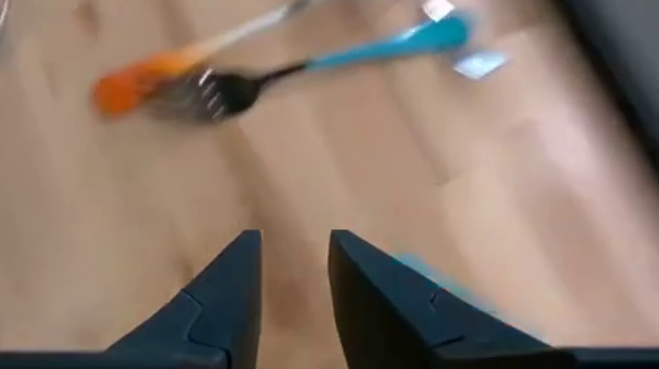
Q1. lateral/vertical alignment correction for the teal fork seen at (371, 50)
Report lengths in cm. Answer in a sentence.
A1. Aligning the claw with the teal fork seen at (371, 50) in the tool frame takes 5.1 cm right and 2.6 cm up.

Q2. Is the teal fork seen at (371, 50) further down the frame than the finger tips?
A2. No.

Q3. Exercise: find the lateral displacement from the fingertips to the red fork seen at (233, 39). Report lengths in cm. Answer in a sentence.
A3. Seen from the wrist camera, the red fork seen at (233, 39) is offset from the fingertips by 2.6 cm left.

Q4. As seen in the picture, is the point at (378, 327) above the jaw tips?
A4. No.

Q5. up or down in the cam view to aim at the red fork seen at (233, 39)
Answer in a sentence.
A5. Seen from the hand camera, aiming at the red fork seen at (233, 39) calls for a shift up.

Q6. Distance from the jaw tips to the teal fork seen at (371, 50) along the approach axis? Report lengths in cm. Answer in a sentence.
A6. To be level with the teal fork seen at (371, 50), the gripper must still advance 17.8 cm.

